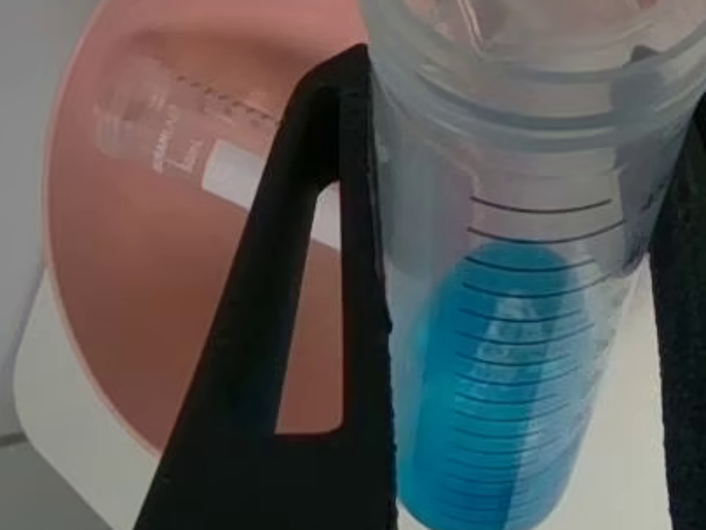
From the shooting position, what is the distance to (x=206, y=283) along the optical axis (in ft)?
1.171

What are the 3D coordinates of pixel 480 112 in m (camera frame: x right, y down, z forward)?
(0.011, -0.013, 0.097)

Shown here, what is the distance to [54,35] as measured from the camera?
39.9 centimetres

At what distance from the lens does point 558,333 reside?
12.1 centimetres

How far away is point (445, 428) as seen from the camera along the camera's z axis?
0.450 feet

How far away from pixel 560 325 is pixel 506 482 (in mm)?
32

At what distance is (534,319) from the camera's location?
0.388 ft

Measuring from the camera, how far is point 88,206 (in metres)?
0.340

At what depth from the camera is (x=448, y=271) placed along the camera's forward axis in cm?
11.6

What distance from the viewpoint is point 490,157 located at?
0.101 meters

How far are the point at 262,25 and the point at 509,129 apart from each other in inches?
9.71

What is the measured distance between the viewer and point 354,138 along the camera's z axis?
4.44 inches

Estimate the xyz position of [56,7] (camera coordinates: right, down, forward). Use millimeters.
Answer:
(-104, -90, 392)

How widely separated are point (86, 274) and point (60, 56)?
10.6 cm

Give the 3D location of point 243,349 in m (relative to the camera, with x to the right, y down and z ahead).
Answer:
(-0.009, 0.006, 0.091)

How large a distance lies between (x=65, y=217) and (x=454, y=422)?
0.736 feet
